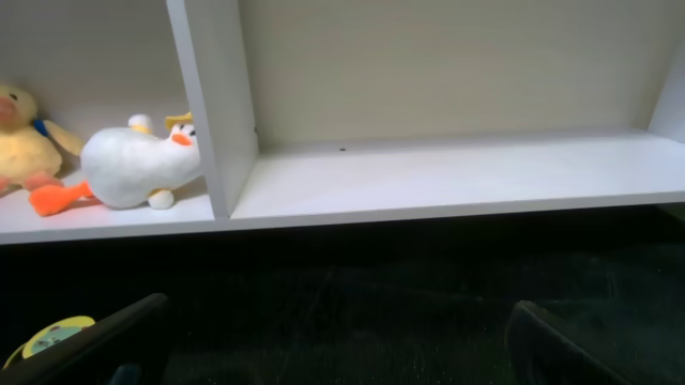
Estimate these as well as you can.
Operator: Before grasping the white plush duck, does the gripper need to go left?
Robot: yes
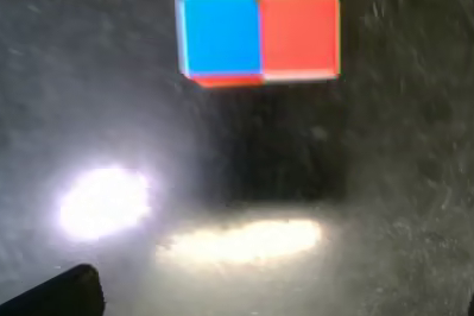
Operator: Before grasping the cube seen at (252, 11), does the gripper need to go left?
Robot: yes
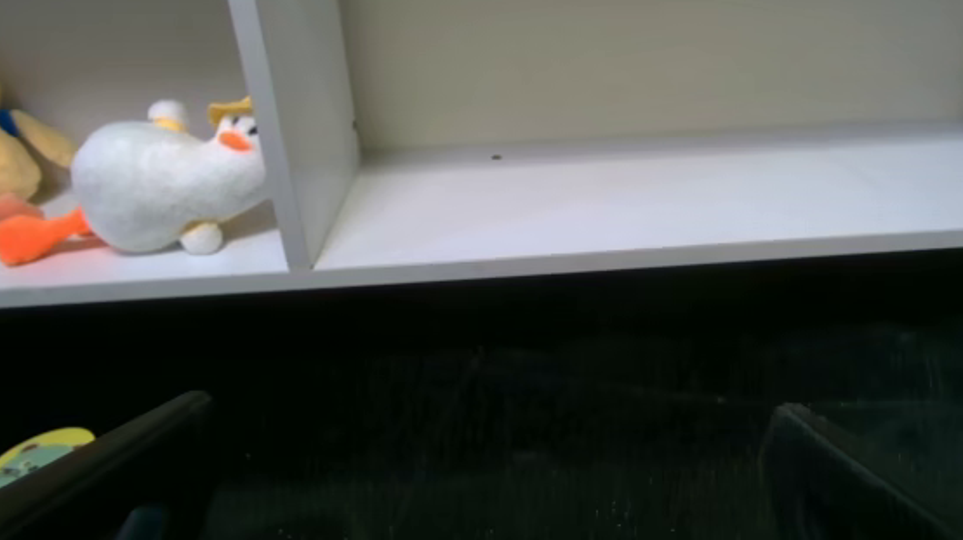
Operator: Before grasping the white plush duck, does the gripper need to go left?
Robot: yes
